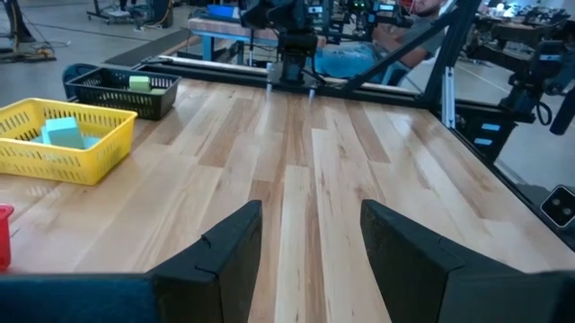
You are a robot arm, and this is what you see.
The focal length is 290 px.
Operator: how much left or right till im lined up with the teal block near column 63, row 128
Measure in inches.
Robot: Left 10.7 in
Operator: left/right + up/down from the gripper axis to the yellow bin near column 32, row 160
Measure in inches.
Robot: Left 11.7 in, then down 2.0 in
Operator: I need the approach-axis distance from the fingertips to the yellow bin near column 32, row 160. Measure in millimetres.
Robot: 206 mm
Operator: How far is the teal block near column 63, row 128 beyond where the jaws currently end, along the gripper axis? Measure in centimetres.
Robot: 22.8 cm
